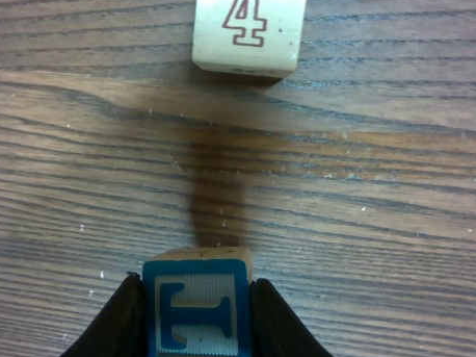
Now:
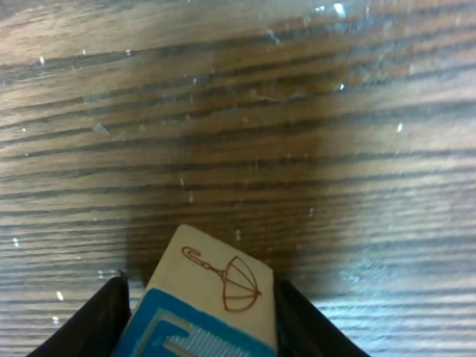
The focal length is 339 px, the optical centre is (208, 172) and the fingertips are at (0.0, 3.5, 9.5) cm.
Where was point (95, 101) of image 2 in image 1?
[178, 146]
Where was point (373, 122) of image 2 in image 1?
[349, 202]
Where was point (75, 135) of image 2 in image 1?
[156, 164]
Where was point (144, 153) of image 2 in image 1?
[201, 187]
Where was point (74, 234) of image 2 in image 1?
[130, 231]
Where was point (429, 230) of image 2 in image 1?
[368, 275]
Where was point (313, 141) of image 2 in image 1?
[311, 204]
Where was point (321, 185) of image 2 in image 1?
[310, 233]
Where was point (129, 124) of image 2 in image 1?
[197, 166]
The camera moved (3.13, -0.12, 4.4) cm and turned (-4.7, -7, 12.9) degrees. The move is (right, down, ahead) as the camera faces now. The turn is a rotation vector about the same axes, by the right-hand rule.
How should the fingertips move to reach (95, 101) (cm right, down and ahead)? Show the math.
In image 1: (178, 146)
Lens distortion: small
Without the rotation = (178, 146) rotated by (4.7, 7, -12.9) degrees = (211, 121)
Shift in x = 211 - 95 = 116 px
Pixels from centre = 211 - 208 = 3 px
Depth = (focal length * move right - pixels from centre * move ahead) / shift = (339 * 3.13 - 3 * 4.4) / 116 = (1061.07 - 13.2) / 116 = 1047.87 / 116 = 9.0 cm
Right of the camera = (x - centre x) * depth / focal length = (95 - 208) * 9.0 / 339 = -3.0 cm
Down from the camera = (y - centre y) * depth / focal length = (101 - 172) * 9.0 / 339 = -1.9 cm
Offset = (right, down, depth) - fingertips = (-3.0, -1.9, 9.0) - (0.0, 3.5, 9.5) = (-3.0, -5.4, -0.5) cm
Would the fingertips close on that exact spot? no
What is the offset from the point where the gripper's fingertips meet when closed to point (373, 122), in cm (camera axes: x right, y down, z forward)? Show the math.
In image 1: (349, 202)
Lens distortion: small
Without the rotation = (349, 202) rotated by (4.7, 7, -12.9) degrees = (400, 136)
Shift in x = 400 - 373 = 27 px
Pixels from centre = 400 - 208 = 192 px
Depth = (focal length * move right - pixels from centre * move ahead) / shift = (339 * 3.13 - 192 * 4.4) / 27 = (1061.07 - 844.8) / 27 = 216.27 / 27 = 8.0 cm
Right of the camera = (x - centre x) * depth / focal length = (373 - 208) * 8.0 / 339 = 3.9 cm
Down from the camera = (y - centre y) * depth / focal length = (122 - 172) * 8.0 / 339 = -1.2 cm
Offset = (right, down, depth) - fingertips = (3.9, -1.2, 8.0) - (0.0, 3.5, 9.5) = (3.9, -4.7, -1.5) cm
Would the fingertips close on that exact spot? no
